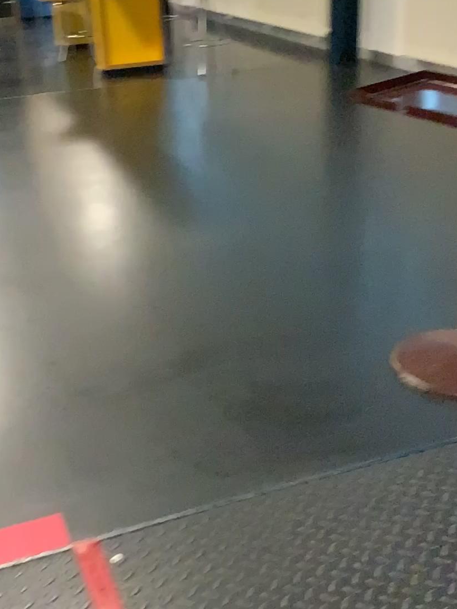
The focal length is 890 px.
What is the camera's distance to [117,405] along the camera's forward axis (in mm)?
2108

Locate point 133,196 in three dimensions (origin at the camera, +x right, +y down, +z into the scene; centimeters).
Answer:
(-38, -44, 357)

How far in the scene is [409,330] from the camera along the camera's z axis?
2.40 metres

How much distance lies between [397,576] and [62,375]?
1.03 metres

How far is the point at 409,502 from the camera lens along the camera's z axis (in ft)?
5.73

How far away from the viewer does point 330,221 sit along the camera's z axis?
10.6ft

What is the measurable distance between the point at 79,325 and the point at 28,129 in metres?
2.51

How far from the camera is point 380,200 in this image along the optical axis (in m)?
3.41

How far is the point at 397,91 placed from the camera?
2027mm

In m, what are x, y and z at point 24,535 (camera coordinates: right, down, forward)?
(-0.39, 0.44, 1.69)

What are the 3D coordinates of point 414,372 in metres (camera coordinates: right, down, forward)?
(0.45, 0.16, 2.17)

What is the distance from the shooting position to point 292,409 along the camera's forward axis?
2.06 m

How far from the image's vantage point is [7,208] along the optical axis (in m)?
3.50

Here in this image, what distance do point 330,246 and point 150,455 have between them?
1295mm

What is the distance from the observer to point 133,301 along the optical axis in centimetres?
264
